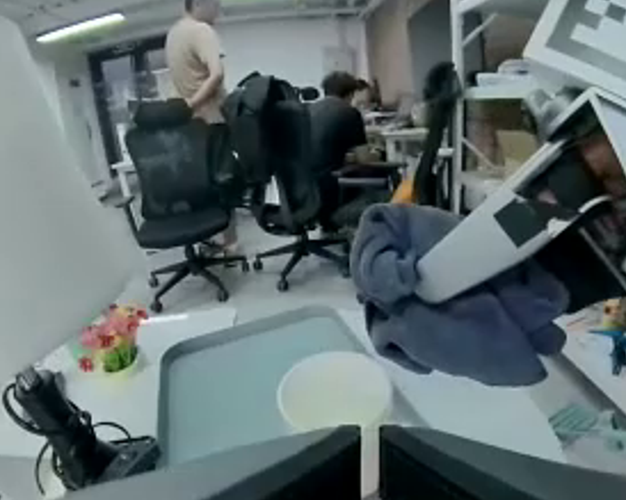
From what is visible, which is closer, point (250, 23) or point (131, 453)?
point (131, 453)

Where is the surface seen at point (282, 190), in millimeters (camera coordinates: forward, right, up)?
(1770, -162, 306)

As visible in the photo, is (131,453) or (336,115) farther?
(336,115)

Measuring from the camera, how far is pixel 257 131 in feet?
5.144

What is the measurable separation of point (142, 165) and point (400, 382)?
204.4 cm

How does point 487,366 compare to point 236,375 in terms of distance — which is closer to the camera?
point 487,366

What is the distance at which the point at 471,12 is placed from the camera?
1412 mm

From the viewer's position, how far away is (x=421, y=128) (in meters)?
2.768

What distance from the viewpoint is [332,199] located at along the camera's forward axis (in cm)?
186.2

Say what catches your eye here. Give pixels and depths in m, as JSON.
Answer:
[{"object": "dark plug", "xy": [67, 432], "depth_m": 0.222}, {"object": "mug", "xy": [336, 389], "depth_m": 0.239}]

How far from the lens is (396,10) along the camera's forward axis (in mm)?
3595

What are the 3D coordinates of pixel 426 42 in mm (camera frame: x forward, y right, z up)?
(2165, 769, 1503)

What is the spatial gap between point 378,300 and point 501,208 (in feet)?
0.253

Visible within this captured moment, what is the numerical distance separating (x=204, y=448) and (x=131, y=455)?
71 mm

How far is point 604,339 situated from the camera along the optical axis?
0.947 m

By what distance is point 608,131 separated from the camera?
0.322ft

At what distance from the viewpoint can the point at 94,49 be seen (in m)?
4.519

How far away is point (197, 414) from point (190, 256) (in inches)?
67.39
